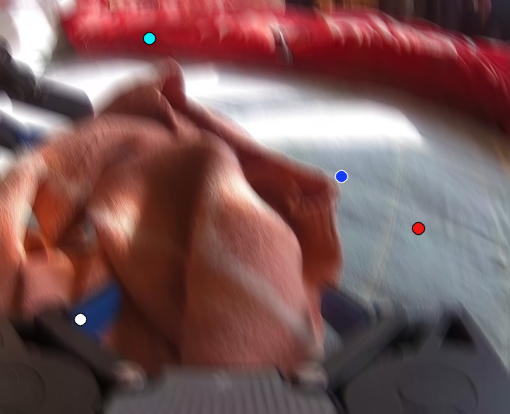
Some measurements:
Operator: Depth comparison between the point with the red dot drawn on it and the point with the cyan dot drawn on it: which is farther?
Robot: point with the cyan dot drawn on it
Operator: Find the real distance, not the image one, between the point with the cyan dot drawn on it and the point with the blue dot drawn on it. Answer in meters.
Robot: 0.809
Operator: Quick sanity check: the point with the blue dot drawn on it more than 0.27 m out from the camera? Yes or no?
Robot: yes
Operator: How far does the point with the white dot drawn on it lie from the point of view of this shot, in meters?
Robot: 0.084
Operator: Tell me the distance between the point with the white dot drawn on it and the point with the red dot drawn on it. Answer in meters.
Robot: 0.313
